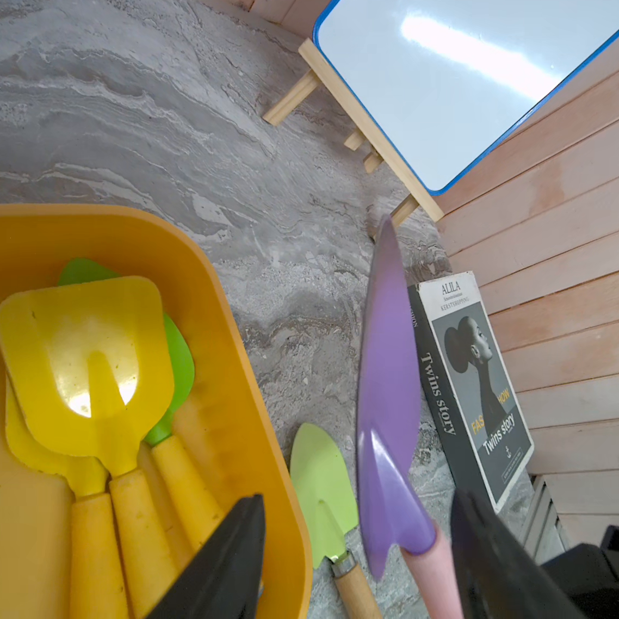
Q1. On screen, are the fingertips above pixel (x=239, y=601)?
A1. Yes.

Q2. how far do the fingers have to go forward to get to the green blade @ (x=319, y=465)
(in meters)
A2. Around 0.154 metres.

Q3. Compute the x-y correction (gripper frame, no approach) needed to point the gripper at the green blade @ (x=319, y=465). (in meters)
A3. Left 0.033 metres, down 0.168 metres.

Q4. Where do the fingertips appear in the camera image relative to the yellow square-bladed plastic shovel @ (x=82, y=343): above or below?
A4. Below.

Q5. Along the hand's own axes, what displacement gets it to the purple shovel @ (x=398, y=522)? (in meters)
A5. Right 0.013 metres, down 0.027 metres, forward 0.014 metres.

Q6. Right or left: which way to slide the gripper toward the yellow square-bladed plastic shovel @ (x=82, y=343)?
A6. Left.

